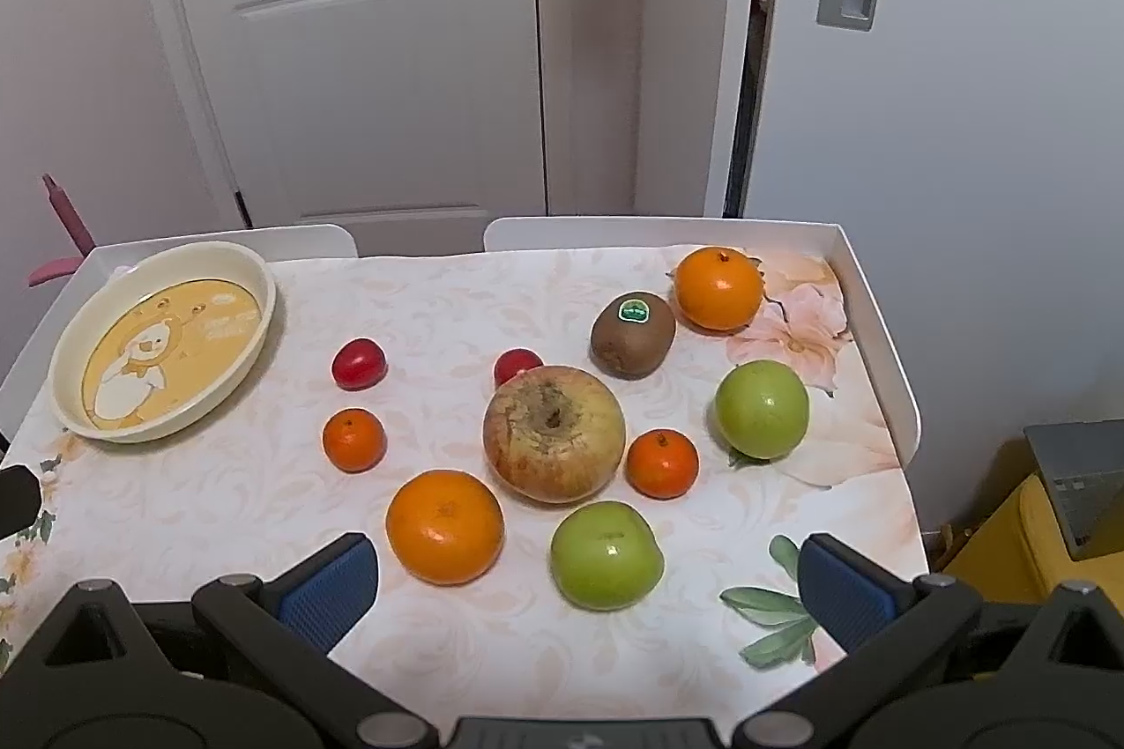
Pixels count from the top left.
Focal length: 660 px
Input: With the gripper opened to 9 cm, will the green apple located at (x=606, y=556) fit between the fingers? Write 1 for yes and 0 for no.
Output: 1
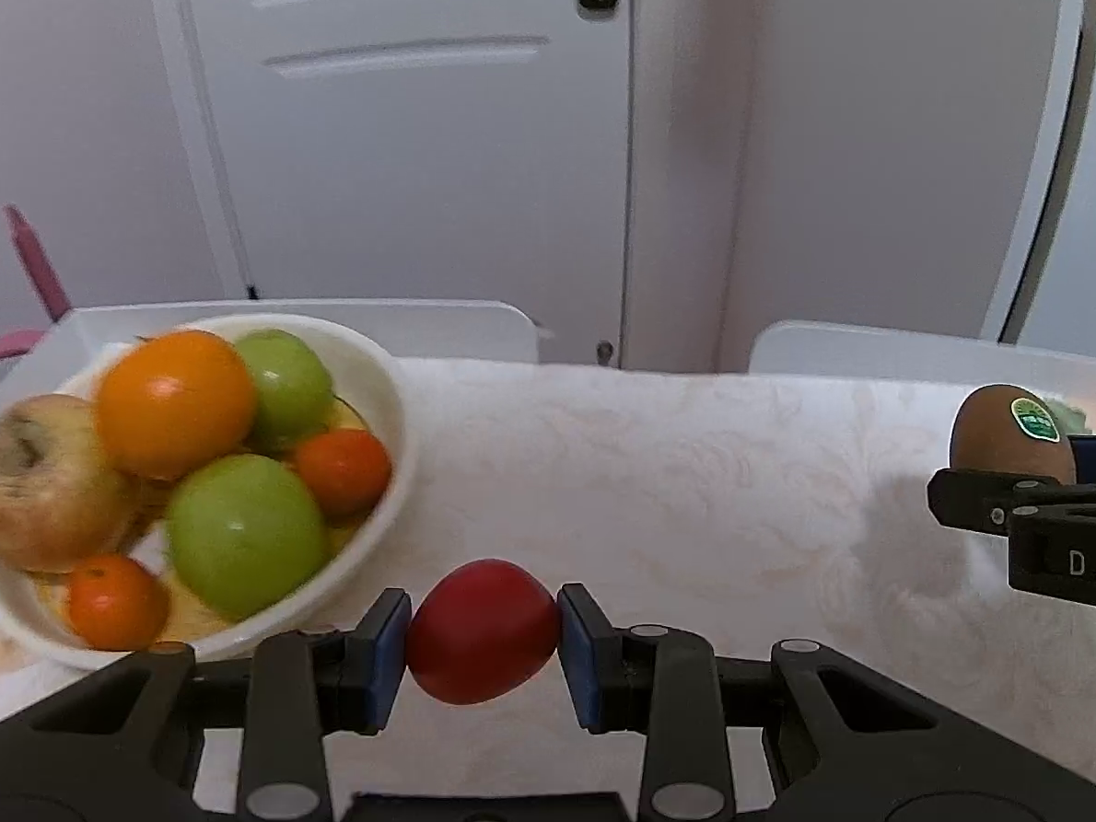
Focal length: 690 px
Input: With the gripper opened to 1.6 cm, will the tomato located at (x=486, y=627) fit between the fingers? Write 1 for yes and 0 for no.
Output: 0
